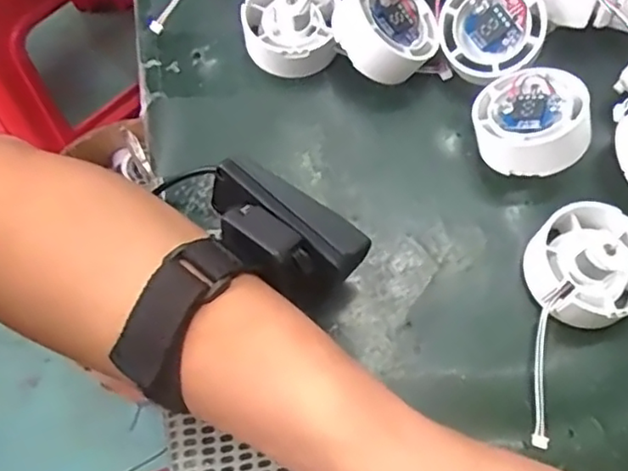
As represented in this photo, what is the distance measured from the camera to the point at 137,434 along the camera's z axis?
105.0 centimetres

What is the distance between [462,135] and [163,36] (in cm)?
18.2

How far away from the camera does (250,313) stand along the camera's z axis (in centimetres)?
23.2

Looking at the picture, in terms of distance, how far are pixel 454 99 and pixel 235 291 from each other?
0.18 meters

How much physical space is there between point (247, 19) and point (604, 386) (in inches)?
10.26

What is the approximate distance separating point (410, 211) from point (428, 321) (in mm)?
58

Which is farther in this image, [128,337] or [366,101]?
[366,101]

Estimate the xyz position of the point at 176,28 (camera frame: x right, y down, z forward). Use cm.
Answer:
(-8.2, -12.3, 37.1)

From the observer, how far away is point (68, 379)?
105.8cm

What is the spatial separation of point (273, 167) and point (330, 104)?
0.05 metres

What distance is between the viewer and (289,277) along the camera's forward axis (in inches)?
10.06

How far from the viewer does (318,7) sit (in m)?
0.35

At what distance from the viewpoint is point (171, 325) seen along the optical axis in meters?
0.23

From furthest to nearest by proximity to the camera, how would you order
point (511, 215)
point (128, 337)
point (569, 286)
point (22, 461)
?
point (22, 461) → point (511, 215) → point (569, 286) → point (128, 337)

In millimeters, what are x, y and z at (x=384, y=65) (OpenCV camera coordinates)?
(36, -88, 322)

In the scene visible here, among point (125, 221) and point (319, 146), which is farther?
point (319, 146)

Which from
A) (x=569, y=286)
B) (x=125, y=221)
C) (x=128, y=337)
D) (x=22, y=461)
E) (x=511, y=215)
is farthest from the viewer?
(x=22, y=461)

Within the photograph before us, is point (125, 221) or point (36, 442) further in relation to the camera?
point (36, 442)

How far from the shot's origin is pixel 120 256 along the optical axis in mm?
257

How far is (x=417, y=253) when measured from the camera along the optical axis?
0.32m

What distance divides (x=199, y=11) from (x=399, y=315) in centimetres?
21.9

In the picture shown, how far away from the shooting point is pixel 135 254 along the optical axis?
0.838 feet

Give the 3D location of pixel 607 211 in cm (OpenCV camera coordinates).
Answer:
(14.0, -1.1, 30.2)
